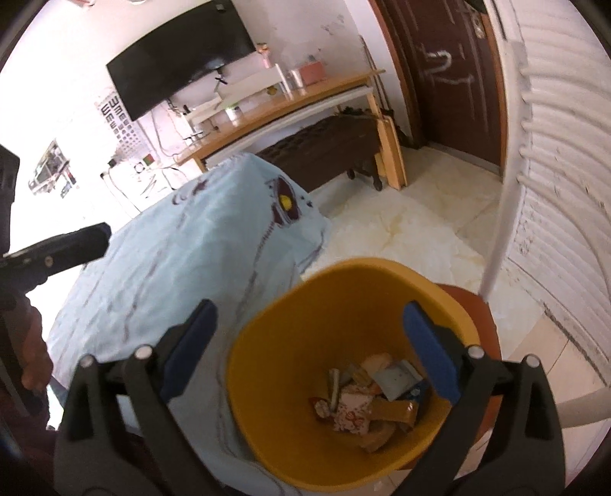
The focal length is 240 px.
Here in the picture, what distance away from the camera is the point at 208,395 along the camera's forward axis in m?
0.142

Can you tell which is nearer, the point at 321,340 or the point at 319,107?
the point at 321,340

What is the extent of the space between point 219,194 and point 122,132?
1640 mm

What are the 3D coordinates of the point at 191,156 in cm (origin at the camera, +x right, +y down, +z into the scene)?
(-51.6, -37.0, 89.3)

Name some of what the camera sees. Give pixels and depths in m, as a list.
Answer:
- yellow bin (343,298): 0.284 m
- white pole (504,214): 0.247 m
- light-blue sheet (183,248): 0.199 m
- reddish-brown seat (480,305): 0.351 m

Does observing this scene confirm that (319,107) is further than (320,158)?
No

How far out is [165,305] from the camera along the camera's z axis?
0.146 m

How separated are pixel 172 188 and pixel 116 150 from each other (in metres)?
0.555

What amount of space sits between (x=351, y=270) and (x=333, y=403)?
0.233m

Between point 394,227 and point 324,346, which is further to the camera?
point 394,227

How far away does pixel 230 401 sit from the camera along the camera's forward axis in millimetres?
172

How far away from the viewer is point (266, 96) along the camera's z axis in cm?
141.4

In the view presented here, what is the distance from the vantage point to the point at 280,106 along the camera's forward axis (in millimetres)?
980

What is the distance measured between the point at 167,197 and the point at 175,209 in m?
0.104

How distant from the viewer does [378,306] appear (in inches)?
11.03

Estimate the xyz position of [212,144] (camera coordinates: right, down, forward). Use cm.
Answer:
(-42.6, -42.4, 91.0)

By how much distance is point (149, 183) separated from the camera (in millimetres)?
1402

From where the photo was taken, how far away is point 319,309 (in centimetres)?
28.4
